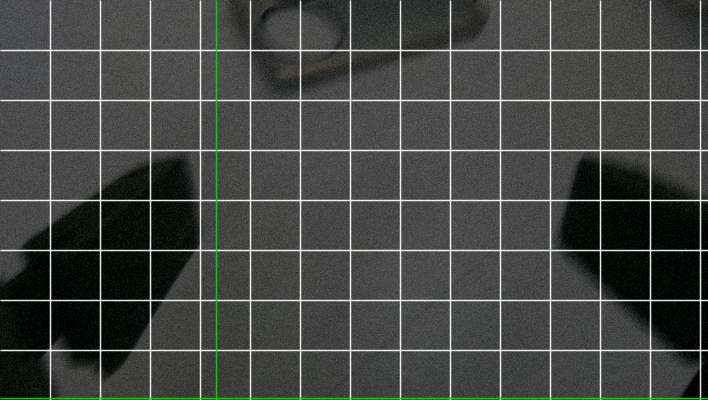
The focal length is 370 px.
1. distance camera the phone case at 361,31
approximately 245mm
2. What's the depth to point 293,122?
approximately 207mm
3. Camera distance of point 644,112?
approximately 259mm
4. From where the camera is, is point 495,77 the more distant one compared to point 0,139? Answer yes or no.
yes
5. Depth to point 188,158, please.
approximately 187mm
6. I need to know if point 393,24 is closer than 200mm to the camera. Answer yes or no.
no
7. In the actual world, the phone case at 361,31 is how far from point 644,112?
approximately 209mm
